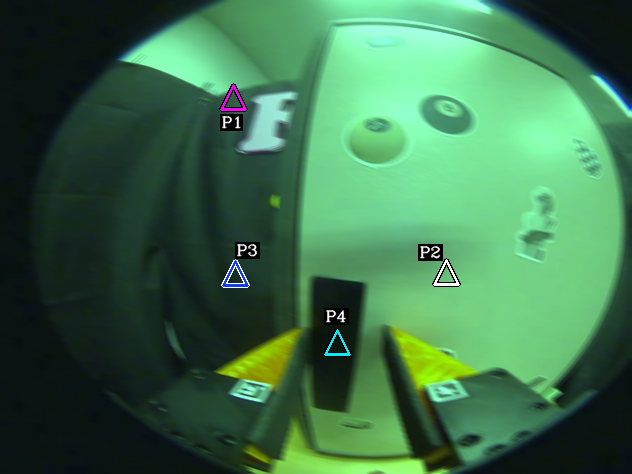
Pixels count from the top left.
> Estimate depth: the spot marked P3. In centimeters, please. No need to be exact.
69 centimeters
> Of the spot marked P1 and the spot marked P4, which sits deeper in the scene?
the spot marked P1
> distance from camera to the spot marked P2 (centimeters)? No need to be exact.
11 centimeters
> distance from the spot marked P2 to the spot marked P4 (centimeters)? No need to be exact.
8 centimeters
